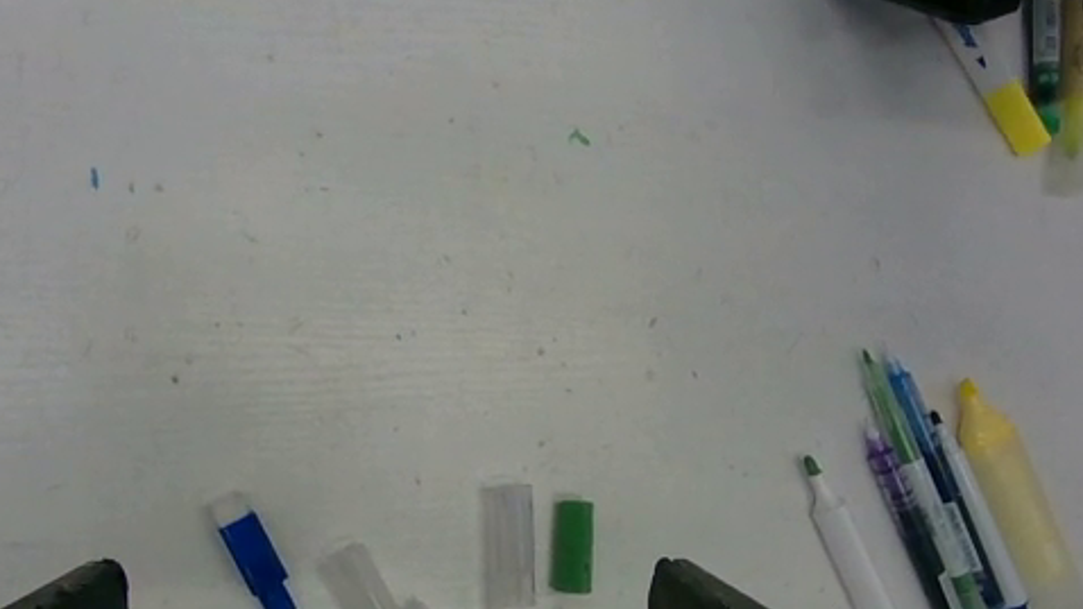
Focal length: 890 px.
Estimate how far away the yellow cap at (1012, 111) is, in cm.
36.9
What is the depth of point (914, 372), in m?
0.34
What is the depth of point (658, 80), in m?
0.32
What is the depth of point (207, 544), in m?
0.27
